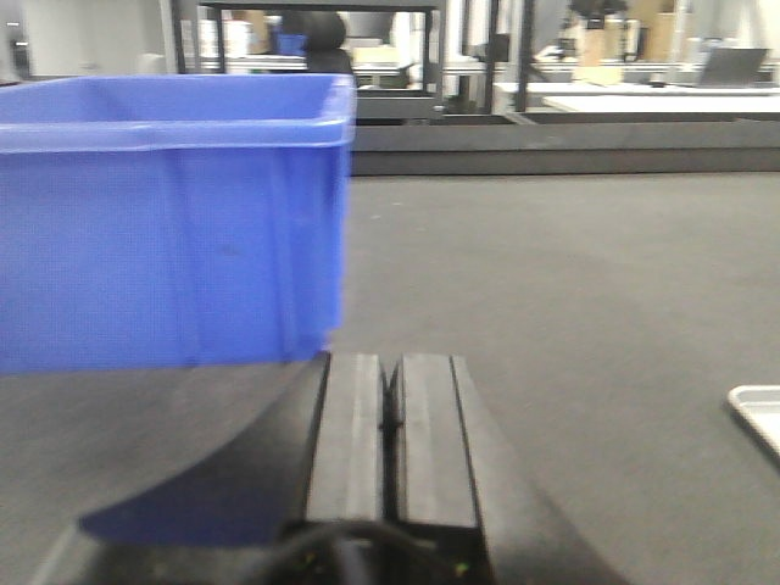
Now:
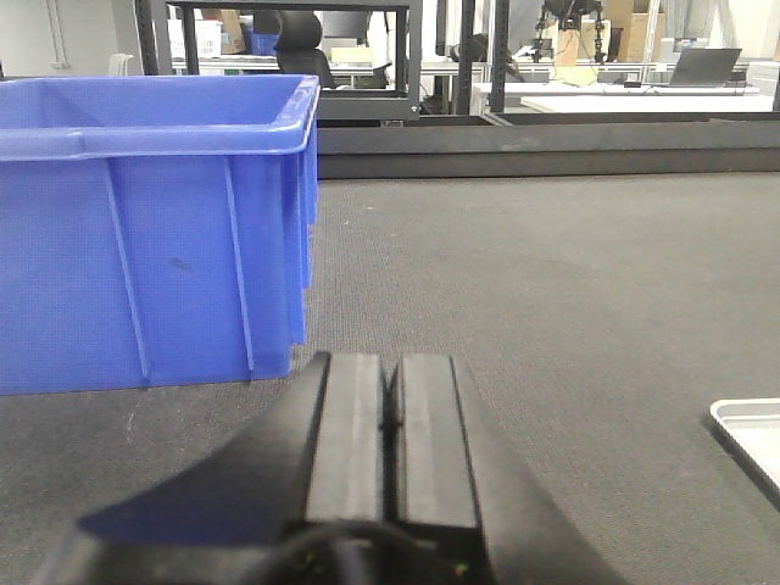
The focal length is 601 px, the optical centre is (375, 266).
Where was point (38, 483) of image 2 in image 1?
[100, 448]
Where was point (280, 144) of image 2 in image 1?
[325, 137]
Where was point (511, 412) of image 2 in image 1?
[536, 395]
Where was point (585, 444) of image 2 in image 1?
[608, 424]
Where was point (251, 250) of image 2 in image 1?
[293, 238]
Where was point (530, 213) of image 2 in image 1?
[555, 210]
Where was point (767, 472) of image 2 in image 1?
out of view
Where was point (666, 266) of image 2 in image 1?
[689, 262]
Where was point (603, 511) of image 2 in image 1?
[625, 484]
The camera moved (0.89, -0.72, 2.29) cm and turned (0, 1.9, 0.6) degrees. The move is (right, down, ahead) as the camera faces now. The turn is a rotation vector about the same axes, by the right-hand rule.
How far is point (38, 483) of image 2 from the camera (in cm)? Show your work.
Match in image 1: (100, 448)
Lens distortion: small
Without the rotation = (100, 448) rotated by (0, -1.9, -0.6) degrees = (77, 454)
Parallax in x = 77 - 38 = 39 px
Pixels from centre = 77 - 375 = -298 px
Depth = (focal length × move right - pixels from centre × move ahead) / parallax = (601 × 0.89 - (-298) × 2.29) / 39 = (534.89 - (-682.42)) / 39 = 1217.31 / 39 = 31.2 cm
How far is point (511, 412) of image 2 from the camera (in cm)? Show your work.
Match in image 1: (536, 395)
Lens distortion: small
Without the rotation = (536, 395) rotated by (0, -1.9, -0.6) degrees = (516, 392)
Parallax in y = 392 - 412 = -20 px
Pixels from centre = 392 - 266 = 126 px
Depth = (focal length × move down - pixels from centre × move ahead) / parallax = (601 × (-0.72) - 126 × 2.29) / (-20) = (-432.72 - 288.54) / (-20) = -721.26 / (-20) = 36.1 cm
